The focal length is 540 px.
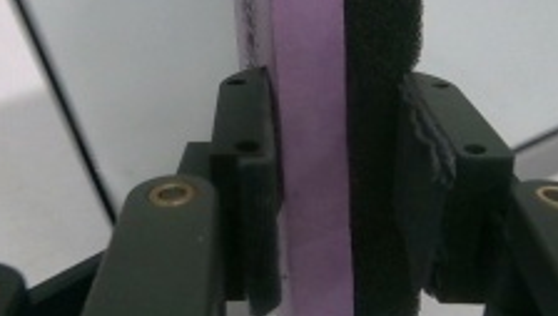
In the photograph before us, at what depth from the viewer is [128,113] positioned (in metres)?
0.164

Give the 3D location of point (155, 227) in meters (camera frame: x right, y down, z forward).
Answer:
(-0.016, 0.009, 0.072)

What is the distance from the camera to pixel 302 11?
102 millimetres

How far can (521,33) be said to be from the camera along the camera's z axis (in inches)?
7.98

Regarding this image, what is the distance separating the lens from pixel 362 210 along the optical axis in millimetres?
113

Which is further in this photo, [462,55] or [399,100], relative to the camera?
[462,55]

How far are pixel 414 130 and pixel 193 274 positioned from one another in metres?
0.053

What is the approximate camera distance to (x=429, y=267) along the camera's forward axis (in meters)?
0.092

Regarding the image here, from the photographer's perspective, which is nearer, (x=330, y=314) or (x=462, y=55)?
(x=330, y=314)

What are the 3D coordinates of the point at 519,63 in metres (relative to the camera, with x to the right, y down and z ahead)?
(0.093, -0.036, 0.205)

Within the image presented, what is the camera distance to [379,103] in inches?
4.25

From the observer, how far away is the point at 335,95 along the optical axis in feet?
0.349

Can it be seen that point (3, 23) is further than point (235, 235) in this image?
Yes

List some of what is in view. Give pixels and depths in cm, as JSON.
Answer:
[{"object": "board eraser", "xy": [332, 55], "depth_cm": 10.5}]

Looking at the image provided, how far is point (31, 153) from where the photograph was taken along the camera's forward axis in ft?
0.831

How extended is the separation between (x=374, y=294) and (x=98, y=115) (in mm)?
96

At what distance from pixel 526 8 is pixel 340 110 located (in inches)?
5.25

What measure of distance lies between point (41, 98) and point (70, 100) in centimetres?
12.9
